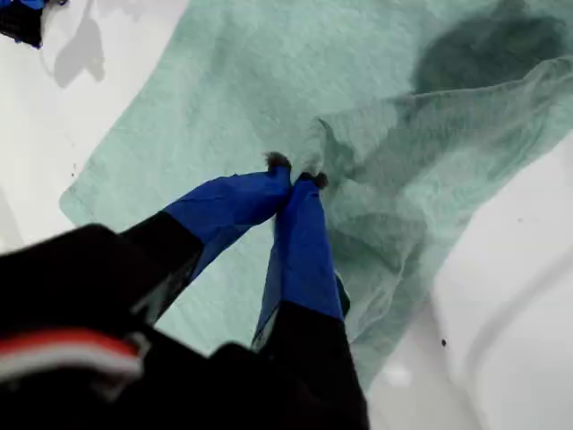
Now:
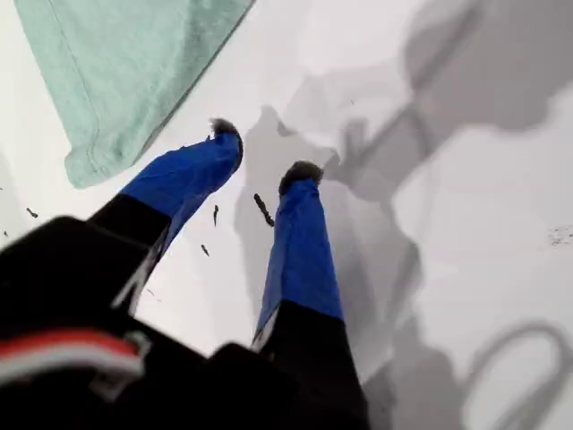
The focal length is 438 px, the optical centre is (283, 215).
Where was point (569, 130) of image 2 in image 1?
out of view
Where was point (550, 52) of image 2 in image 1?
out of view
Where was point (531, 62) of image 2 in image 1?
out of view
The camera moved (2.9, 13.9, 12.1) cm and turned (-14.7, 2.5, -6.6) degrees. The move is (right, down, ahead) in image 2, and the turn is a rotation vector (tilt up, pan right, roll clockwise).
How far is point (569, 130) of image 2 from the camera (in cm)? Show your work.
In image 1: out of view, so can't triangulate
Depth by eye ≈ 11.8 cm
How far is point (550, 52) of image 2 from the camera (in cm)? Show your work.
In image 1: out of view, so can't triangulate
Depth by eye ≈ 11.6 cm
